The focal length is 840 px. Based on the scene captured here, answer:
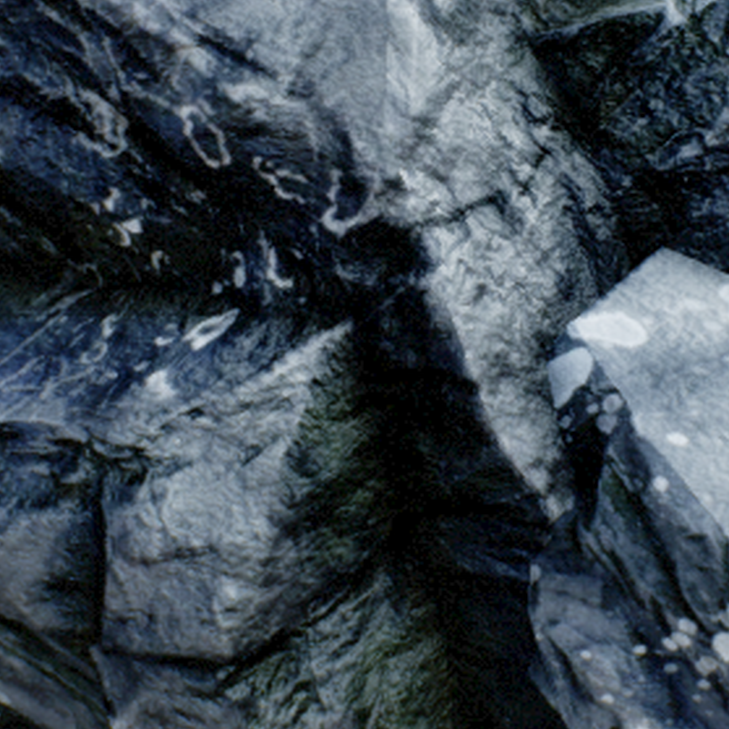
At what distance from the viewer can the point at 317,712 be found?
4895 mm

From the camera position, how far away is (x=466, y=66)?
3870mm

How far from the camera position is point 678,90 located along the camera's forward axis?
3995 millimetres

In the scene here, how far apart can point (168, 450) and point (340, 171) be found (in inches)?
59.5

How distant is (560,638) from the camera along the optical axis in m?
4.66

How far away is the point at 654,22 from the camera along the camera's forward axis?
12.8 ft

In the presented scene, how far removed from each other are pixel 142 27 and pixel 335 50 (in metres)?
0.92

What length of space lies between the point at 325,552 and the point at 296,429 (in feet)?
2.35

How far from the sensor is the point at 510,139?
4043 millimetres

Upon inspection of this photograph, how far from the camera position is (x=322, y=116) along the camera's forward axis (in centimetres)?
370

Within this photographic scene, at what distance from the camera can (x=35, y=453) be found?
4481 millimetres

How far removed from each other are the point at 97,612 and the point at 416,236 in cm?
241

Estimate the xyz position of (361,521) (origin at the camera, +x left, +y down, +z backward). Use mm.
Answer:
(-22, 751, -4607)

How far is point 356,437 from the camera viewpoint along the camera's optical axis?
4.42 m

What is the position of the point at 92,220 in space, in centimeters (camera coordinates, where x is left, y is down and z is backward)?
(145, -82, -468)

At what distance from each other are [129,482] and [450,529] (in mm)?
1659

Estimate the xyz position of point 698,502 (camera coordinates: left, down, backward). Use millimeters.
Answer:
(-1500, 585, -3749)

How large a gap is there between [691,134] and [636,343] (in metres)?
1.15
